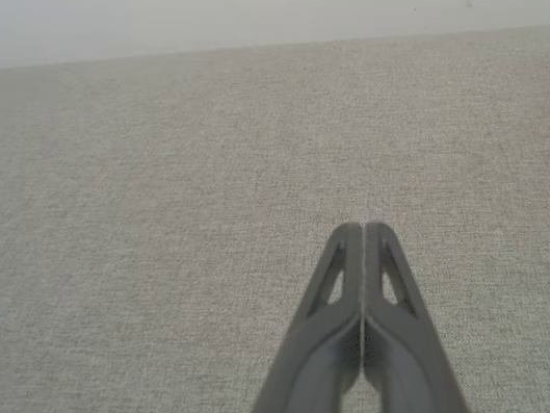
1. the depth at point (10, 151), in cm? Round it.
~35 cm.
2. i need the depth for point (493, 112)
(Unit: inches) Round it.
~12 in.
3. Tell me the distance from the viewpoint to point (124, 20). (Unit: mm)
~647 mm.
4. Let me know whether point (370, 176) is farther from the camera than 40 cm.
No.
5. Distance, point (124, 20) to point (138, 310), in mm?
~511 mm.
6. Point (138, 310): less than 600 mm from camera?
Yes.
